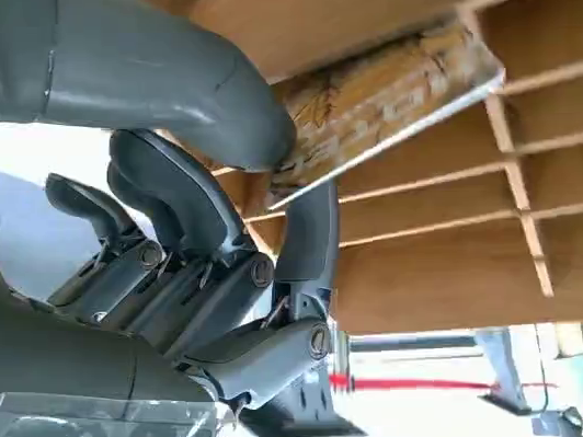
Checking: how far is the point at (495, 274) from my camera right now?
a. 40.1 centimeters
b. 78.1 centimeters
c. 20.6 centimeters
c
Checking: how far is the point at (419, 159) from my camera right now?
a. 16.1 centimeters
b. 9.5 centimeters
a
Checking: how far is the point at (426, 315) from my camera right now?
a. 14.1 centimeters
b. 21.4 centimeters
b
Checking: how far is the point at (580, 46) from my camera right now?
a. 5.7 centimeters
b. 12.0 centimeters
b
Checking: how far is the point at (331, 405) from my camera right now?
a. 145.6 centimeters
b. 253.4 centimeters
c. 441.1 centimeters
a
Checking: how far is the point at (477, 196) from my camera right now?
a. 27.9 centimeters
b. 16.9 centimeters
b
